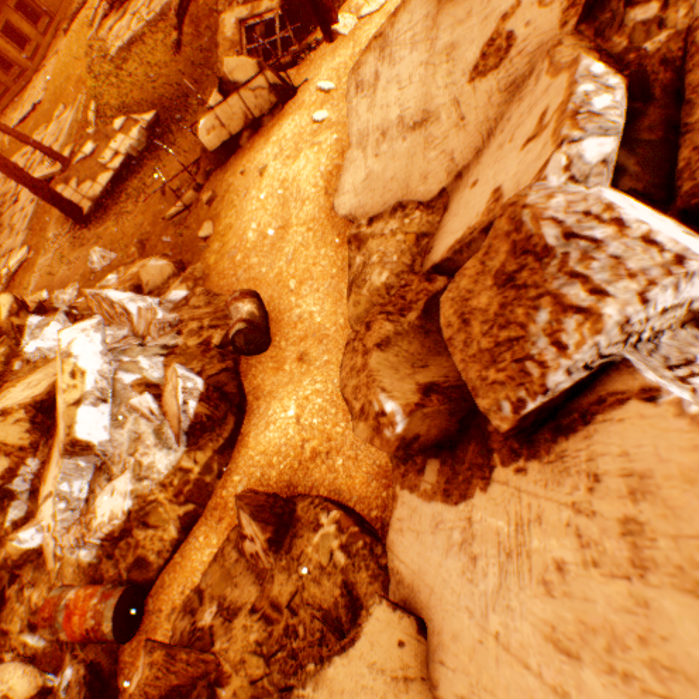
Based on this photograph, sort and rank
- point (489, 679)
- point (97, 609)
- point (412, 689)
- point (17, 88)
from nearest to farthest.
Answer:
point (489, 679) → point (412, 689) → point (97, 609) → point (17, 88)

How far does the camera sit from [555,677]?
209cm

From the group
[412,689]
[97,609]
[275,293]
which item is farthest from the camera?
[275,293]

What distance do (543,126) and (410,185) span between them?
6.61 ft

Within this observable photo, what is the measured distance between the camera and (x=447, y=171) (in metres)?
4.83

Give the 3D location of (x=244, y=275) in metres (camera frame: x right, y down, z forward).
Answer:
(-1.70, -1.18, 7.25)

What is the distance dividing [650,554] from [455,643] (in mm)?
1398

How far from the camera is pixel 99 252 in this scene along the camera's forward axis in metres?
10.9

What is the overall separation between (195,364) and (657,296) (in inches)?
214

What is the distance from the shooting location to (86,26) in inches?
846

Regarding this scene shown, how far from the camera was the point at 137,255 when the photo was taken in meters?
10.2

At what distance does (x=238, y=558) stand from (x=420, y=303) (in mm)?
3277

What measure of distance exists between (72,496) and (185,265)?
470cm

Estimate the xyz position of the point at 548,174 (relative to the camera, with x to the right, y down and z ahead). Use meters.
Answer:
(1.25, -1.10, 2.92)

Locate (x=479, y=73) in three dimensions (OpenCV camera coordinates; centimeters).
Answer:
(129, -274, 462)

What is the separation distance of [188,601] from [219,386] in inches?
95.0

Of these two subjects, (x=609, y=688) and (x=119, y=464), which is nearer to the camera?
(x=609, y=688)

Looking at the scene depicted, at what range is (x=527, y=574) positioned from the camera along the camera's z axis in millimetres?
2446

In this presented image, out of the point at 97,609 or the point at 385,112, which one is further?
the point at 385,112

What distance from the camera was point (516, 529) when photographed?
104 inches

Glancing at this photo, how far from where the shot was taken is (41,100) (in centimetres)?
2494

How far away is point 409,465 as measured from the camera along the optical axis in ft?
13.3

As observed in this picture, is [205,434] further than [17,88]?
No
